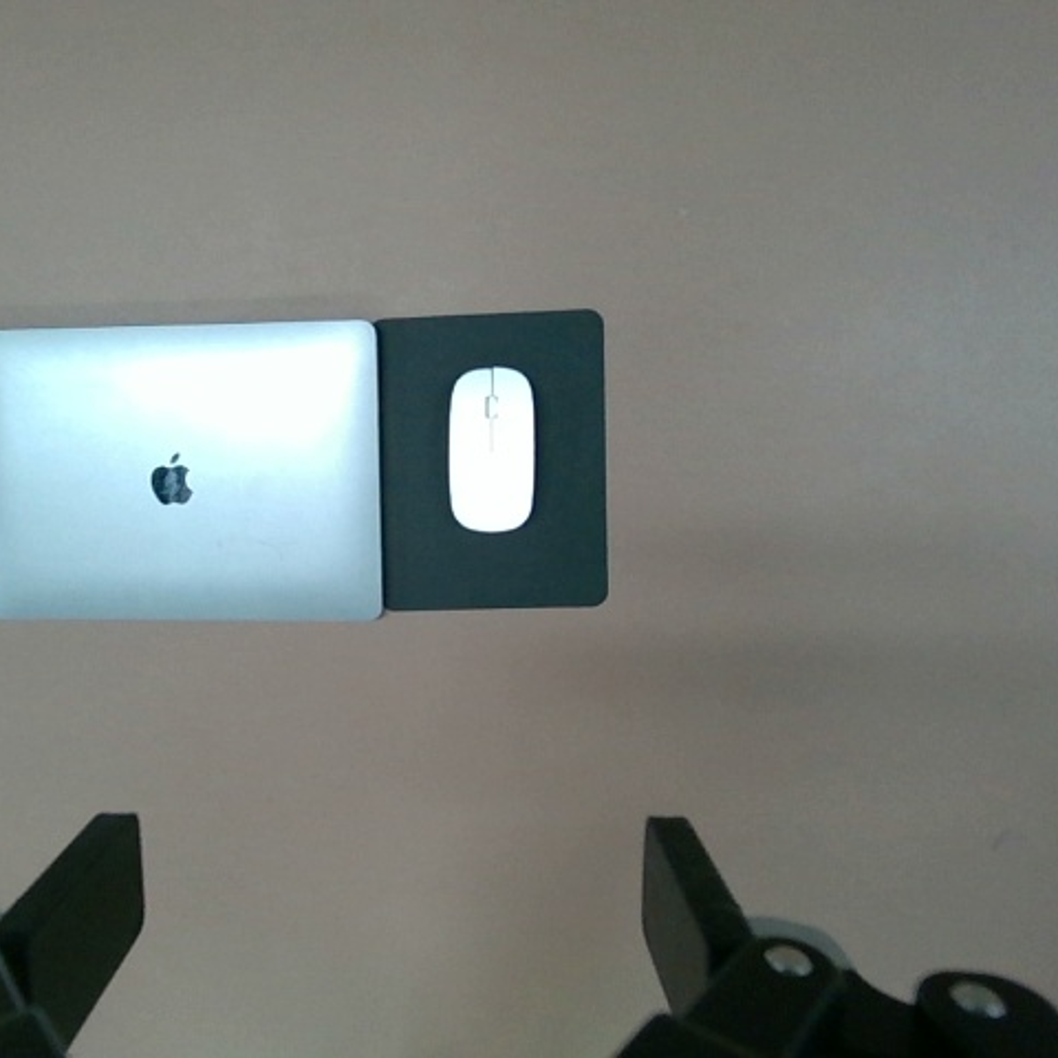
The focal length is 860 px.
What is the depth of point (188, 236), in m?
0.598
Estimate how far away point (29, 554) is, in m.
0.629
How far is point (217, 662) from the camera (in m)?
0.637
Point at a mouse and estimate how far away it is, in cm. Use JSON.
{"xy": [490, 406], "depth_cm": 58.8}
